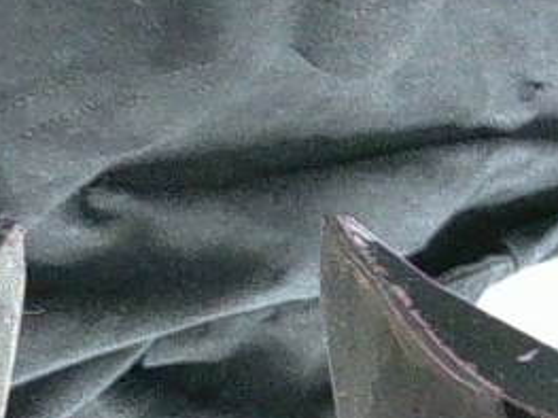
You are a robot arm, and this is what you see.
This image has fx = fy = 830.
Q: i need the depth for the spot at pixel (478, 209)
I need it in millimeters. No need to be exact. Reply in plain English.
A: Estimated at 264 millimetres.
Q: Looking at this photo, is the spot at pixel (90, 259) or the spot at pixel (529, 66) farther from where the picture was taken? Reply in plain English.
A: I'd go with the spot at pixel (529, 66).
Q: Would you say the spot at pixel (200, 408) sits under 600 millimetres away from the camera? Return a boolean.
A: true
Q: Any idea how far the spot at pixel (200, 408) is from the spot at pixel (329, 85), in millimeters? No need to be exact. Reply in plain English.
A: roughly 120 millimetres
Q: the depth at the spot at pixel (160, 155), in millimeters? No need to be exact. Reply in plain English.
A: About 192 millimetres from the camera.
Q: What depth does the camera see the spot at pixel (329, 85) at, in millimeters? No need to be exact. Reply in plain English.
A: The camera is 196 millimetres from the spot at pixel (329, 85).
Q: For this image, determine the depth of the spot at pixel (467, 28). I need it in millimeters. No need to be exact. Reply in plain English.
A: That's 210 millimetres.
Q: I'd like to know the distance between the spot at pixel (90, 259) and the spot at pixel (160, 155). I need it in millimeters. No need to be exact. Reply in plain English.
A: Estimated: 32 millimetres.
